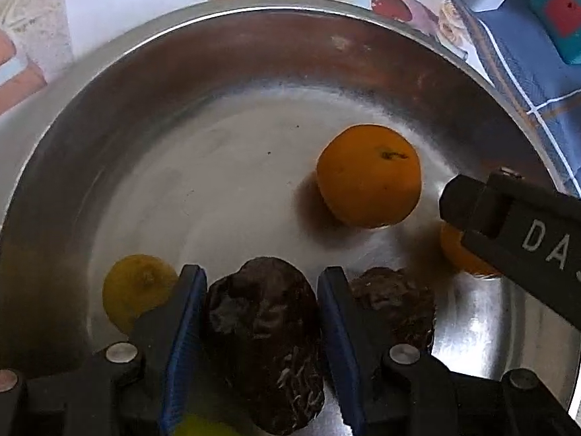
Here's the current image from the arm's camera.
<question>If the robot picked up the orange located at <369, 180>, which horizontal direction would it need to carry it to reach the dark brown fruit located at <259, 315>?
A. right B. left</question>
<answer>B</answer>
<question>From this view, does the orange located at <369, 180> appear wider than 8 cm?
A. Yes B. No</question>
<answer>B</answer>
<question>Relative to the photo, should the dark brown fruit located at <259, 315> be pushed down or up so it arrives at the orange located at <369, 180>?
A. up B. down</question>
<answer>A</answer>
